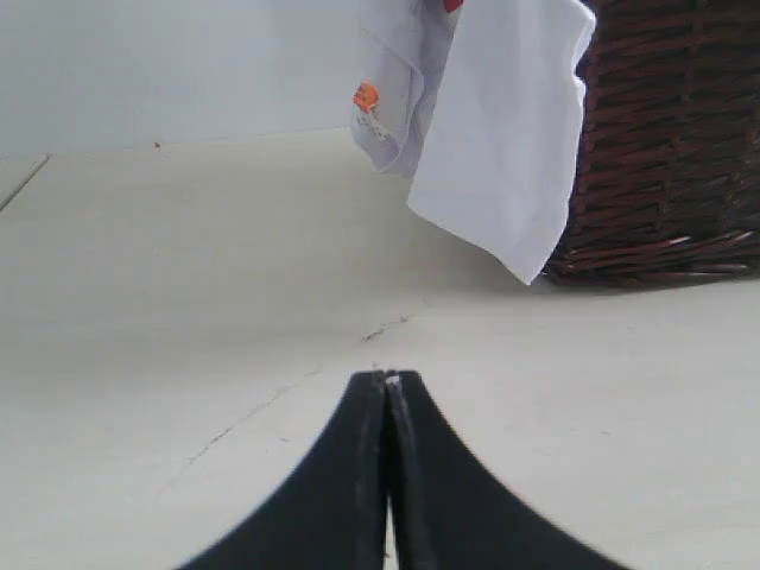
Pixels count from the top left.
> After a 60 centimeters push forward along its pointing axis, is the end effector still shy of the basket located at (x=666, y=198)? True or false?
false
> After a 20 centimeters push forward along its pointing axis, is the end effector still shy of the small orange tag? True or false?
true
> Does pointing the jaws straight at the small orange tag require an upward or a downward shift in the gripper camera image?
up
> Estimate the left/right move needed to align the gripper with the basket. [cm] Roughly is fine.
17 centimeters right
